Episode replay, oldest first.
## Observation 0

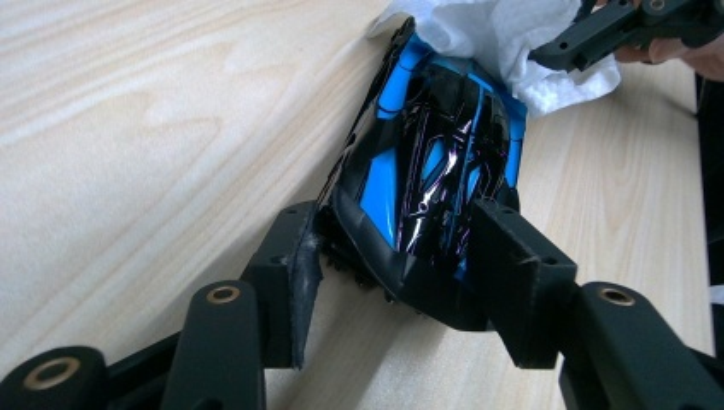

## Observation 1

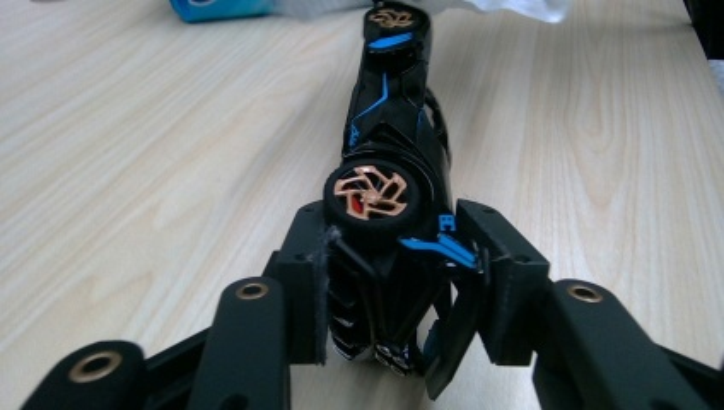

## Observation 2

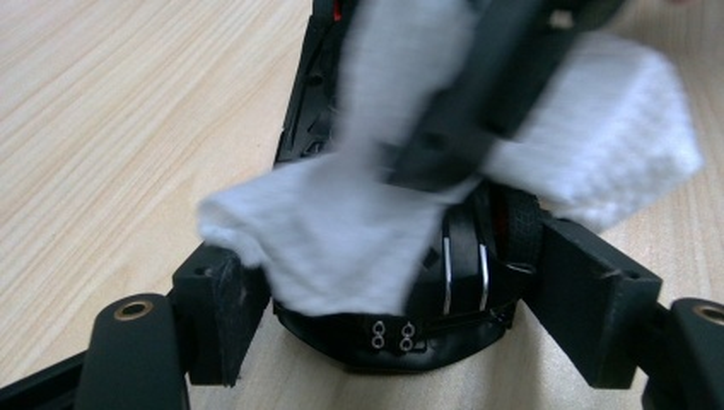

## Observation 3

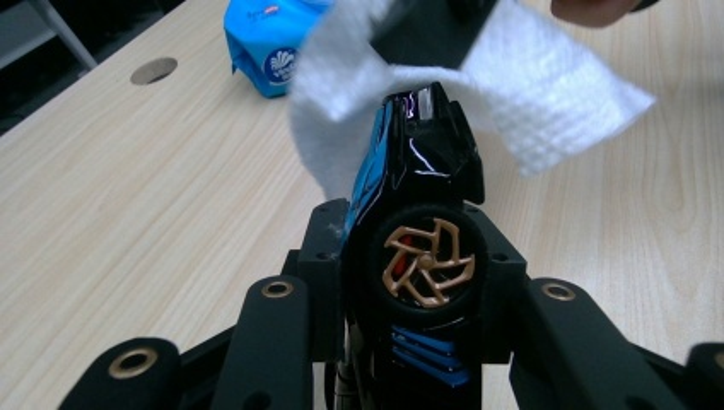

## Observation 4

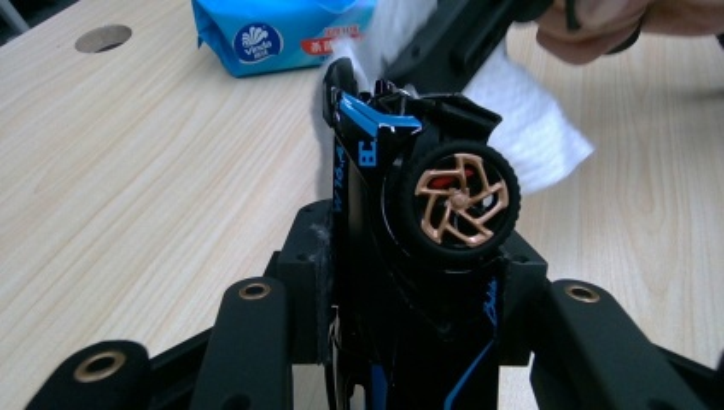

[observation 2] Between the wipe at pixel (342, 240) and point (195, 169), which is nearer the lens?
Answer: Closer: the wipe at pixel (342, 240)
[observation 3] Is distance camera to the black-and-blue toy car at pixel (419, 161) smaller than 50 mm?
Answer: No.
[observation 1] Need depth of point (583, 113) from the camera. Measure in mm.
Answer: 207 mm.
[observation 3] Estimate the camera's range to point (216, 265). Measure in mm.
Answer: Its depth is about 221 mm.
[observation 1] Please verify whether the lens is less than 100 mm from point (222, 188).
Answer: No.
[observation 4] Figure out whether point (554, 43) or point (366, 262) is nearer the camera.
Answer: Point (366, 262) is closer.
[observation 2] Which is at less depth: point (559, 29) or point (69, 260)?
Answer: The nearer one is point (559, 29).
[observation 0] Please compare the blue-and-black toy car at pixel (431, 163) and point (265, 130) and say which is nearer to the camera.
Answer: the blue-and-black toy car at pixel (431, 163)
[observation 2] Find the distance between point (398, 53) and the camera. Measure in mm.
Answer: Close to 61 mm.
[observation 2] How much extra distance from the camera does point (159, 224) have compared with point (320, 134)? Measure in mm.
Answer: It's 41 mm deeper.
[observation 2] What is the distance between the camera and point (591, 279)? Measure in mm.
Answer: 67 mm, roughly.
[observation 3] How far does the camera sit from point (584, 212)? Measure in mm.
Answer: Its depth is about 207 mm.
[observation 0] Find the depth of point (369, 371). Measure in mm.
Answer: The camera is 111 mm from point (369, 371).
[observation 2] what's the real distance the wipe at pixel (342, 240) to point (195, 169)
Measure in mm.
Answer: Around 100 mm, point to point.
